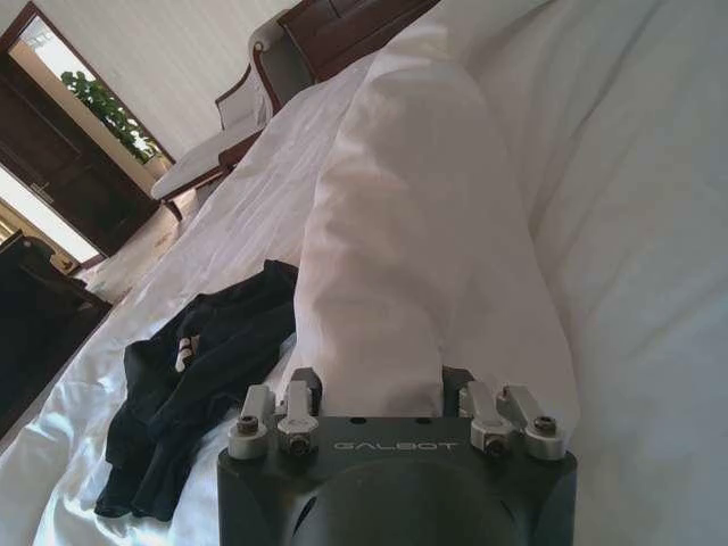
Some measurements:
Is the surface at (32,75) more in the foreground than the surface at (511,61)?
no
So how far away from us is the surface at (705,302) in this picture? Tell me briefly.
Relative to the camera, the surface at (705,302) sits at a depth of 25.0 cm.
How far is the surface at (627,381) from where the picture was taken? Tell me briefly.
In camera coordinates, the surface at (627,381) has a depth of 24.3 cm.
